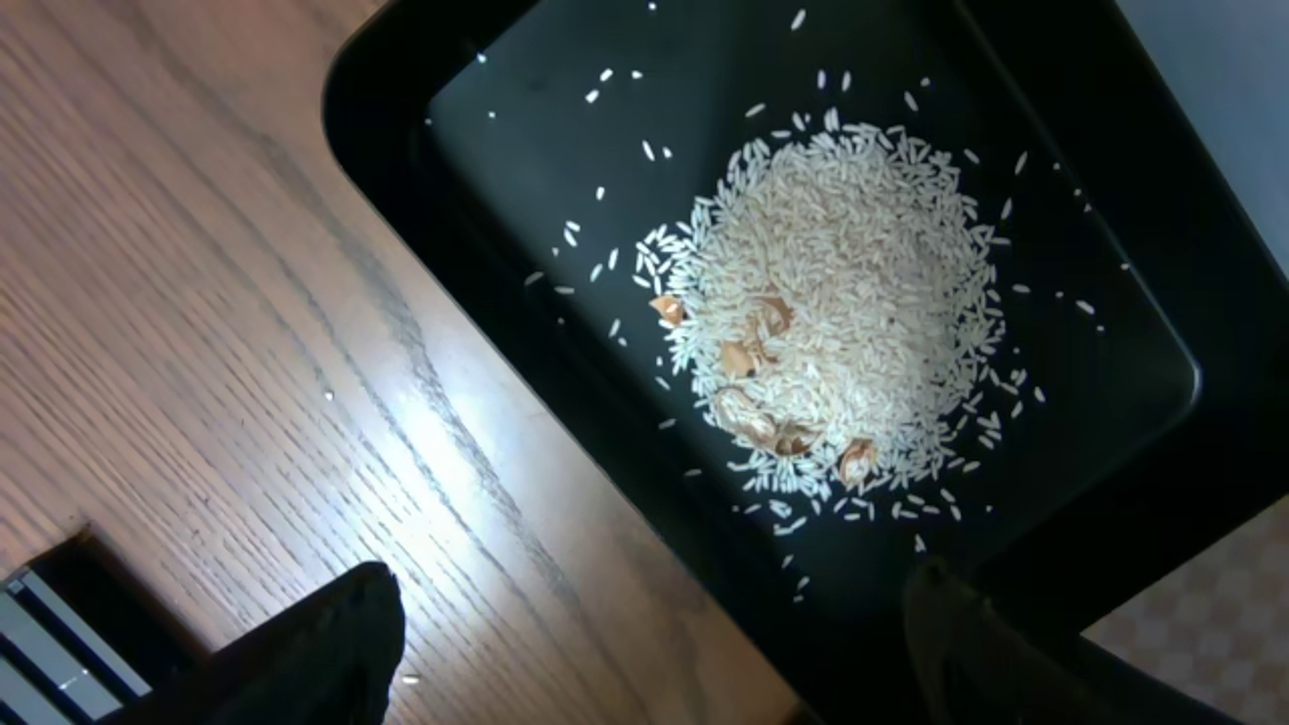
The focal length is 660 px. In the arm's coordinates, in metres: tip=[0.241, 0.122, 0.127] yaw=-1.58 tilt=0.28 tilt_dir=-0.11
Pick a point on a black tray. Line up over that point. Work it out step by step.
Black tray: pixel (1098, 476)
Where the gripper would land: (636, 392)
Gap right in the picture: about 0.167 m
Gap up in the picture: about -0.029 m
Picture right, in the arm's axes = (cos(yaw), sin(yaw)) = (cos(-1.58), sin(-1.58)) = (-0.009, -1.000)
Picture up, in the arm's axes = (-sin(yaw), cos(yaw)) = (1.000, -0.009)
Move = gap right * picture right + gap up * picture up = 0.167 * (-0.009, -1.000) + (-0.029) * (1.000, -0.009) = (-0.031, -0.167) m
Target = tip + move = (0.241, 0.122) + (-0.031, -0.167) = (0.210, -0.045) m
Distance to move = sqrt((-0.031)^2 + (-0.167)^2) = 0.170 m
Lined up before moving (within 0.02 m)? 0.170 >= 0.02, so no
